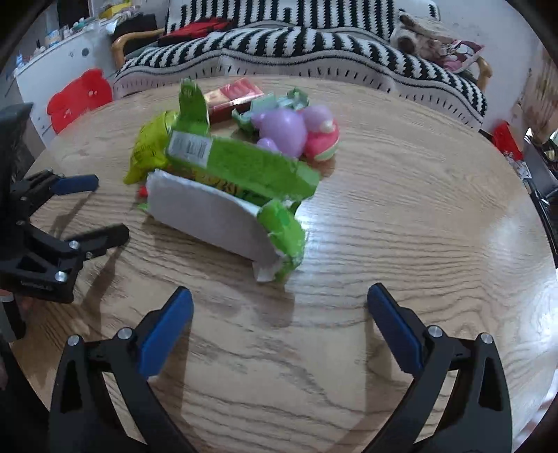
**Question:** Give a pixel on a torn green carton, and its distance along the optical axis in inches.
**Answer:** (240, 181), 4.3 inches

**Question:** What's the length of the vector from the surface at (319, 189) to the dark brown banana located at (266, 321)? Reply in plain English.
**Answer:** This image doesn't seem to have a dark brown banana in it.

